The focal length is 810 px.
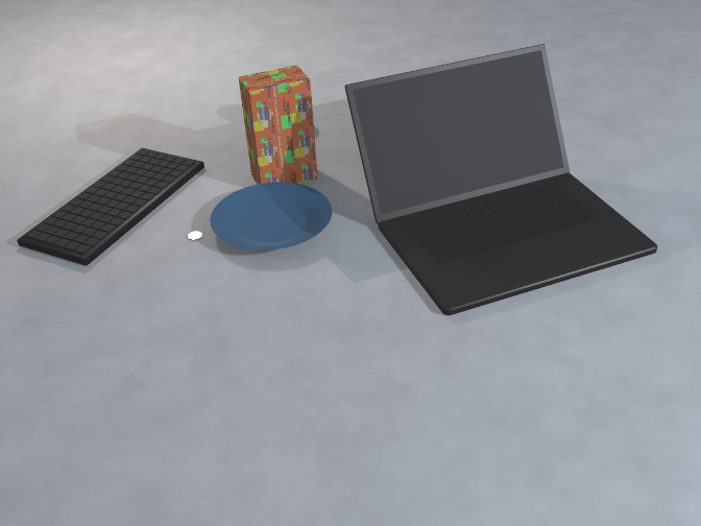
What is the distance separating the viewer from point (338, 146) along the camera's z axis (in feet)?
4.687

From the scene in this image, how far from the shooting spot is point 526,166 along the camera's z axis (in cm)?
128.2

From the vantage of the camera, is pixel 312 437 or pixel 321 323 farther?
pixel 321 323

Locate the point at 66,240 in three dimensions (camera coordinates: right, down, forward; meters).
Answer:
(-0.418, -0.033, 1.201)

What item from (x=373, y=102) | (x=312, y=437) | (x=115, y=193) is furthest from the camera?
(x=115, y=193)

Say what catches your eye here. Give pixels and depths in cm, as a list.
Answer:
- laptop (482,181): 126.1 cm
- keyboard (111,206): 127.2 cm
- plate (270,216): 125.3 cm
- box (280,125): 126.2 cm

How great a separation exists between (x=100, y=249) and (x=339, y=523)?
590 millimetres

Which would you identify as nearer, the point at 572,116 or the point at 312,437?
the point at 312,437

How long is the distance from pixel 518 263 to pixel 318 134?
1.673 feet

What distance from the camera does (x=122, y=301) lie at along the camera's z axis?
111.0 centimetres

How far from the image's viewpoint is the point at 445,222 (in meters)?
1.204

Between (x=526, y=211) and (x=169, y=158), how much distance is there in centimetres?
60.4

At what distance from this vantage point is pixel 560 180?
50.71 inches

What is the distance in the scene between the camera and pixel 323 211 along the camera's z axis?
1238 mm

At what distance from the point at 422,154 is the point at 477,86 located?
140 millimetres

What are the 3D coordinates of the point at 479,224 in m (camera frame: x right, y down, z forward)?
(0.190, -0.056, 1.196)

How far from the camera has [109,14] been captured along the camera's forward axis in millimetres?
2009

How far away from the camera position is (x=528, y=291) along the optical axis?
1.086 metres
